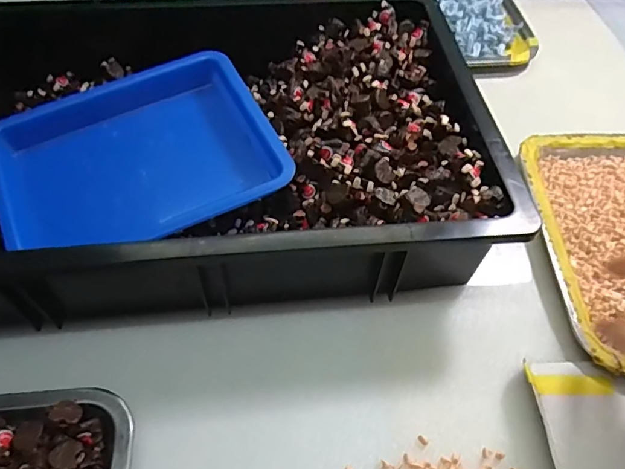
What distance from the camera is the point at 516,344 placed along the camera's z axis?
1.192ft

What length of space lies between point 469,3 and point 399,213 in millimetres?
407

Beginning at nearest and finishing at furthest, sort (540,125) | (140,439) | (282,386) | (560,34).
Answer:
(140,439), (282,386), (540,125), (560,34)

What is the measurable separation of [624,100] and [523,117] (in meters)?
0.119

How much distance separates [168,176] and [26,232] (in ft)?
0.381

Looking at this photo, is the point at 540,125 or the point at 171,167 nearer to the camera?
the point at 171,167

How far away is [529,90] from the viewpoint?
602 mm

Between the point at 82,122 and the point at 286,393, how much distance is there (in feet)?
0.970

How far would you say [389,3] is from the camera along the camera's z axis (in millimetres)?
513

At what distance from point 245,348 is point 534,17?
1.995 feet

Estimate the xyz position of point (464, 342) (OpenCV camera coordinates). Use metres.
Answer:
(0.117, 0.085, 0.361)

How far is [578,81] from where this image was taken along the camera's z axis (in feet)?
1.990

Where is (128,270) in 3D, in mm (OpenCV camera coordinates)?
(-122, 26, 315)

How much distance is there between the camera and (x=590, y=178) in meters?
0.477

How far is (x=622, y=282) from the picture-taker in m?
0.403

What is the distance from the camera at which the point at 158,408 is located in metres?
0.308

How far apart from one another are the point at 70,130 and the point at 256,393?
283mm

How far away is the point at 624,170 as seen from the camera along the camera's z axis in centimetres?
48.6

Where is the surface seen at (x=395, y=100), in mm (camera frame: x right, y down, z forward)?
(70, -110, 428)

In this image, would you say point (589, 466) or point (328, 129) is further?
point (328, 129)

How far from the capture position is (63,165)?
1.357 feet

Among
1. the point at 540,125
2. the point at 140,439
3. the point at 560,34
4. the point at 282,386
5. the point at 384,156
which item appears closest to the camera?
the point at 140,439

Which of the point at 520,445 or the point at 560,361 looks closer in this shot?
the point at 520,445
